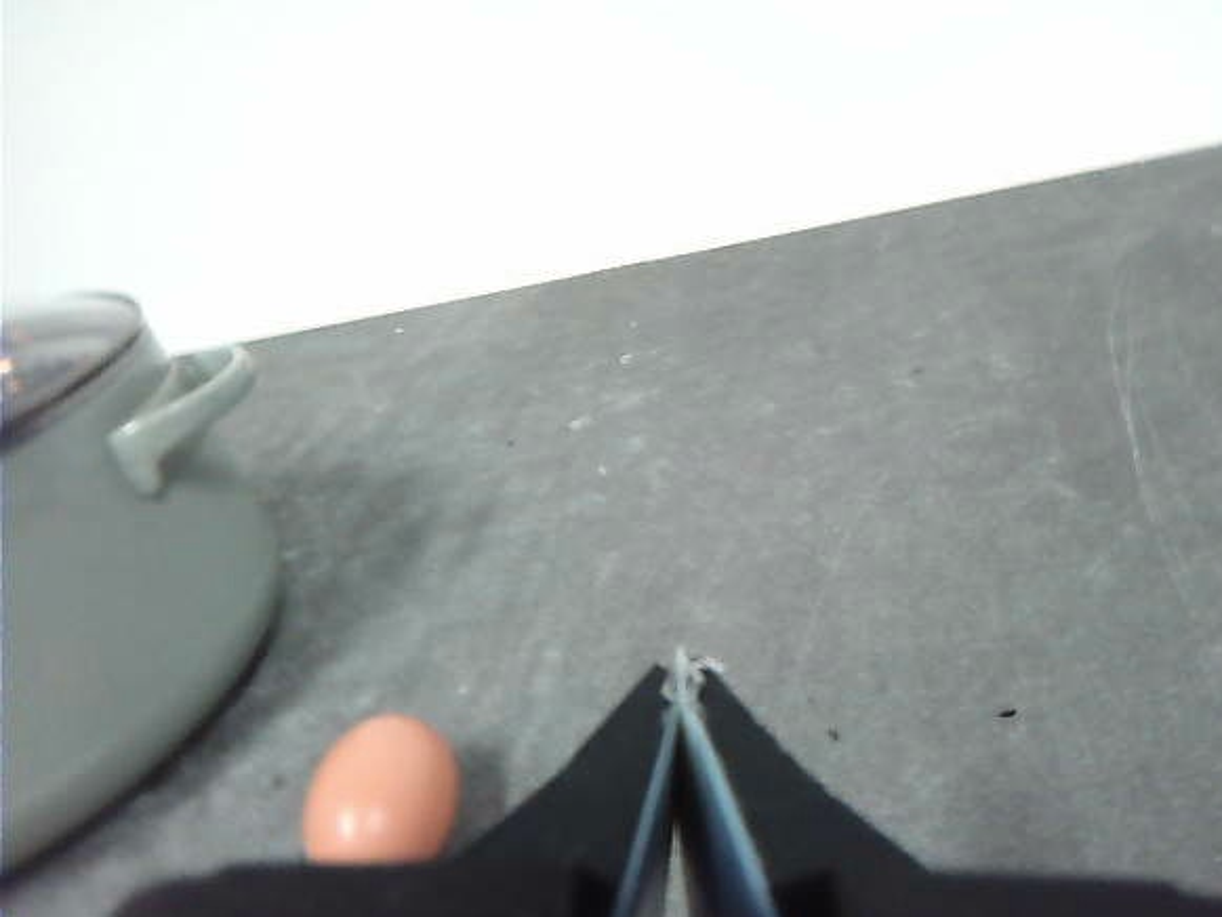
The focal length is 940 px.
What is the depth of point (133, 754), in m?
0.323
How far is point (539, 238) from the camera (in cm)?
74.8
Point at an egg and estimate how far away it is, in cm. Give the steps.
Pixel: (381, 804)
Endpoints: (310, 787), (459, 787)
Span in pixels = 459 - 310 = 149 px
Physical span: about 4.2 cm
Distance = focal length * physical span / span in pixels = 940 * 4.2 / 149 = 26.5 cm
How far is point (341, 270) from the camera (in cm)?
77.6
